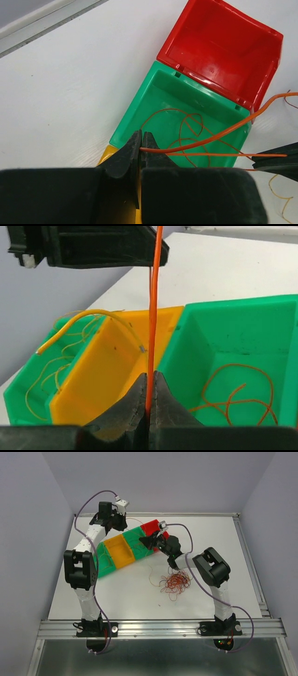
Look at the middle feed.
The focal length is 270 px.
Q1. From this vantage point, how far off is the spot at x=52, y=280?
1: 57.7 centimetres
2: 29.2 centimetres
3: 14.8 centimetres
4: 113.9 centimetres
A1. 1: 57.7 centimetres

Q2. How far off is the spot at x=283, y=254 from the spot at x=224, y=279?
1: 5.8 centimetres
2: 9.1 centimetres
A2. 2: 9.1 centimetres

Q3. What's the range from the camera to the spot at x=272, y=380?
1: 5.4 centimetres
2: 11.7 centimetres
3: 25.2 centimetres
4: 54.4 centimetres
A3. 3: 25.2 centimetres

